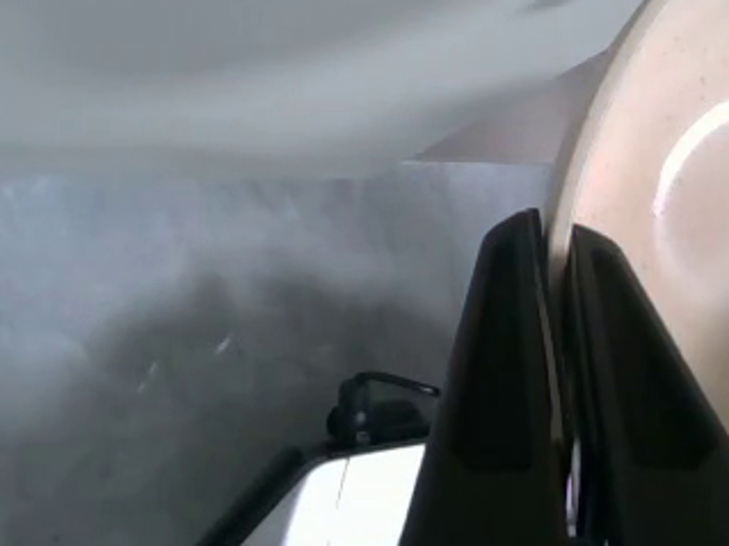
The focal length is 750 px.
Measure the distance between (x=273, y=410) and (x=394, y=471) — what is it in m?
0.249

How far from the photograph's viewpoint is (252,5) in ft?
0.769

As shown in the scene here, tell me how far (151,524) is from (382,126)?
0.491m

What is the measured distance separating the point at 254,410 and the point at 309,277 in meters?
0.144

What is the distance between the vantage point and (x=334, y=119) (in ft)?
1.333

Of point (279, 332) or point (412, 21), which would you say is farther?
point (279, 332)

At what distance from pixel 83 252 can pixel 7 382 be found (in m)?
0.130

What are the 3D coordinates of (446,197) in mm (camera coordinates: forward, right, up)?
(844, 95, 85)

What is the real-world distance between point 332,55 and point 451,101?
10.8 cm

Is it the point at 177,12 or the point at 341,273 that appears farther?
the point at 341,273

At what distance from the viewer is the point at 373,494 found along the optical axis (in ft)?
1.815

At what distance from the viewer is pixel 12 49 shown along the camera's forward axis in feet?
0.875

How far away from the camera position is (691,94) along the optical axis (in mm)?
158

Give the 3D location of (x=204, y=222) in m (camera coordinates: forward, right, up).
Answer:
(0.767, -0.151, 0.049)

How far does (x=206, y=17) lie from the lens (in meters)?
0.243

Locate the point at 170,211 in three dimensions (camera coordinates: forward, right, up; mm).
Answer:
(758, -181, 59)

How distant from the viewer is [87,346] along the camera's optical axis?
2.404ft

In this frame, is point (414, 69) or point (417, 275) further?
point (417, 275)

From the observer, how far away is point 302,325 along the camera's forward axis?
0.792 m

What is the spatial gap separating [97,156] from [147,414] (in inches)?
13.51

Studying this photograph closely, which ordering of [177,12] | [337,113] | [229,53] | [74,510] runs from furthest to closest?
[74,510] > [337,113] > [229,53] > [177,12]

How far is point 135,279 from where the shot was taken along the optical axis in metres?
0.747

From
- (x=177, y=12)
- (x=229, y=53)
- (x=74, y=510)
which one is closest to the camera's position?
(x=177, y=12)
